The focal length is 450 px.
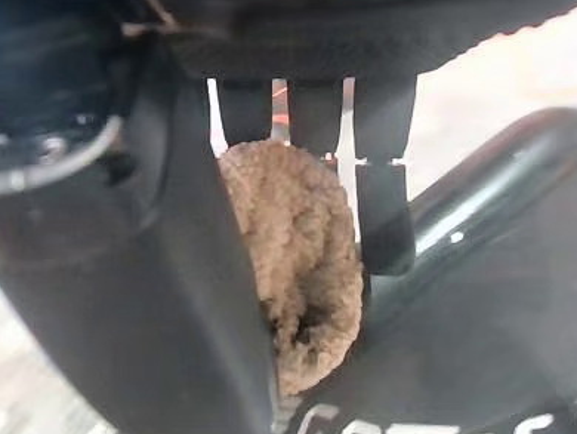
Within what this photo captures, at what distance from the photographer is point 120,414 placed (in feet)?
0.263

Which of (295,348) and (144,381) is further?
(295,348)

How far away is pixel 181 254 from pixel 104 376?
28mm

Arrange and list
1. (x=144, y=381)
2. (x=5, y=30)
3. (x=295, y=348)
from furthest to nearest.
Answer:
(x=295, y=348)
(x=144, y=381)
(x=5, y=30)

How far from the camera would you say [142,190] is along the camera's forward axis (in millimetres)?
57

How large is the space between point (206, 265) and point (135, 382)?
0.025 m

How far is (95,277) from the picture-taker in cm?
6.2

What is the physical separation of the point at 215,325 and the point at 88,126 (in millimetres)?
38

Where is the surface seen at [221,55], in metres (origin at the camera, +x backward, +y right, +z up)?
(-0.065, -0.010, 0.024)

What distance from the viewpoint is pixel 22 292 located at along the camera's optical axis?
2.46 inches

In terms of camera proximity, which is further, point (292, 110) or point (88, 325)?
point (292, 110)

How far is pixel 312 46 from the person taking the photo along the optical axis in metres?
0.063

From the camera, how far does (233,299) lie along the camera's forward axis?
0.078 metres

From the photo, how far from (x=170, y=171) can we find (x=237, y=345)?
0.120ft

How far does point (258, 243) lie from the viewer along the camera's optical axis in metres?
0.096

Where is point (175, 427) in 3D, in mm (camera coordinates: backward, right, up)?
(-84, -21, -39)

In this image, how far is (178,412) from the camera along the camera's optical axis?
82 millimetres

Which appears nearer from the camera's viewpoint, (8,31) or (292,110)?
(8,31)

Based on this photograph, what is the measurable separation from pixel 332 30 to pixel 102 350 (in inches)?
2.32

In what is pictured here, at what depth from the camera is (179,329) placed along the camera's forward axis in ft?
0.233

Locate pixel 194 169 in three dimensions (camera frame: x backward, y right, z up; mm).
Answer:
(-65, -14, 7)

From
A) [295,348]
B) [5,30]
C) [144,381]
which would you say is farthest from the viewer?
[295,348]
